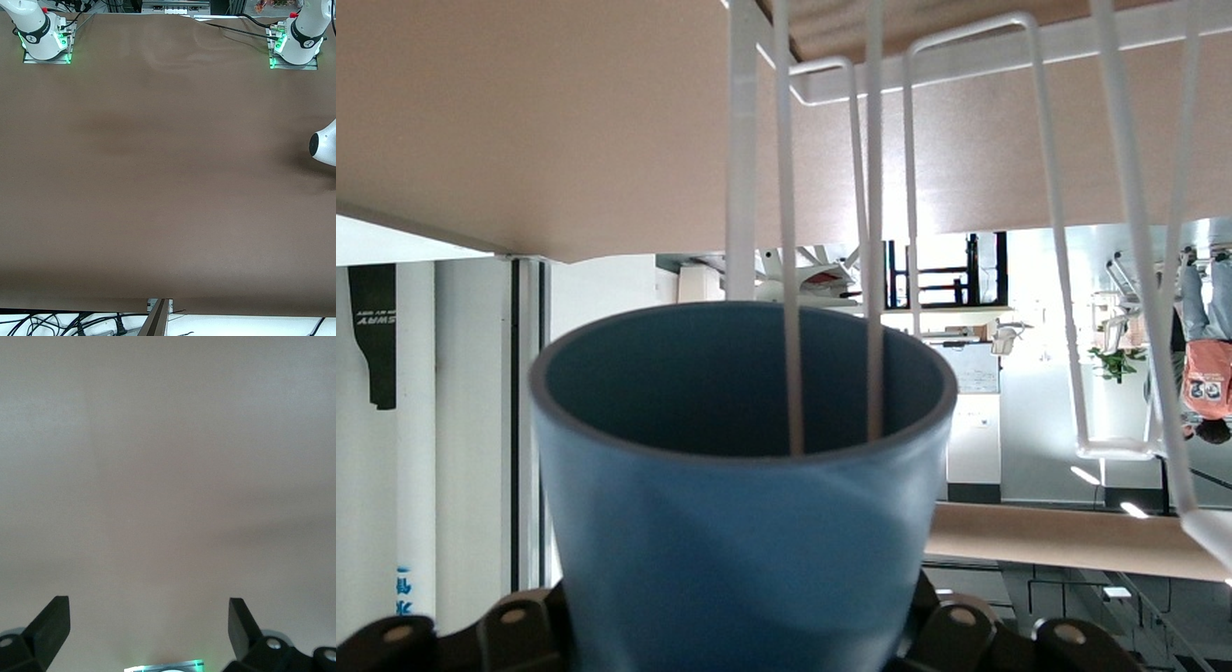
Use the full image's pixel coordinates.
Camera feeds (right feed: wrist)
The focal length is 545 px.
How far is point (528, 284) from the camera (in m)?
0.614
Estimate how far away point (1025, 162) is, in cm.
33.5
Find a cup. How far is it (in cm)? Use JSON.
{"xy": [744, 532], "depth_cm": 7.3}
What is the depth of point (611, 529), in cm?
7.7
